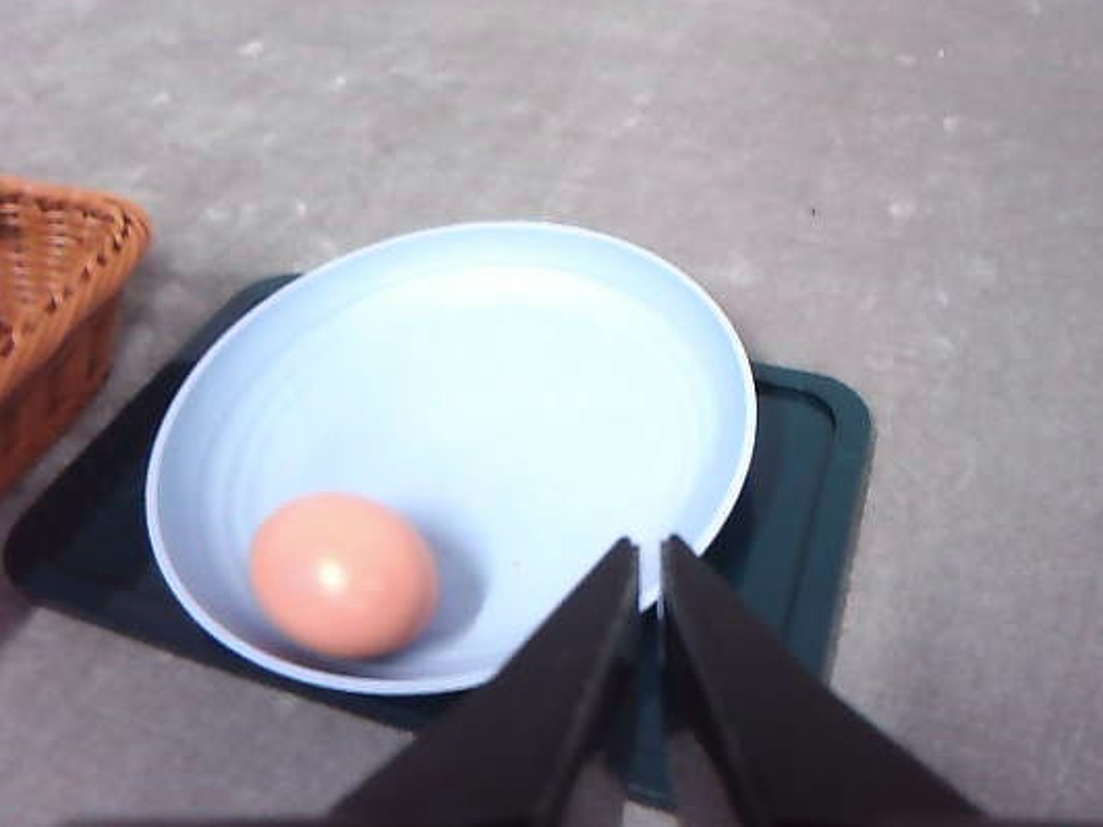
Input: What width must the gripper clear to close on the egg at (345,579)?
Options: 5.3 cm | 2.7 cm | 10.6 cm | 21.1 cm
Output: 5.3 cm
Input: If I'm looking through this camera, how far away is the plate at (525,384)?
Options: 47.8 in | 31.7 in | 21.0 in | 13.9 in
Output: 13.9 in
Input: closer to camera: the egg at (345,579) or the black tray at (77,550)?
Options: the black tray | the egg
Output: the egg
